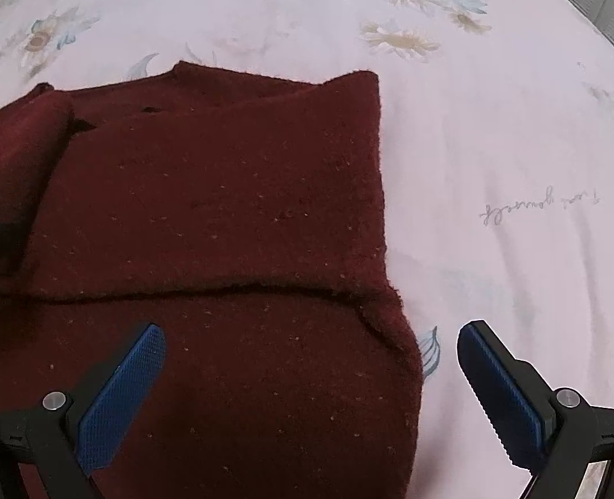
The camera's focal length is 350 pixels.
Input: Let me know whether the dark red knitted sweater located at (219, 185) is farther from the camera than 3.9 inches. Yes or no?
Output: yes
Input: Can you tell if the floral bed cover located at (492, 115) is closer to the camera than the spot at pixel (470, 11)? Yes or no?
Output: yes
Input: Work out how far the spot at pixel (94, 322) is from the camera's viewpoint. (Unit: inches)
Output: 8 inches
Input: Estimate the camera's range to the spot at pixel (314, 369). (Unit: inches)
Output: 7 inches
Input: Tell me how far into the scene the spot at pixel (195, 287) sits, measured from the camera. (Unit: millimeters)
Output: 196 millimeters
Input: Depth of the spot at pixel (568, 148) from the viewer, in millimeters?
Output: 257 millimeters
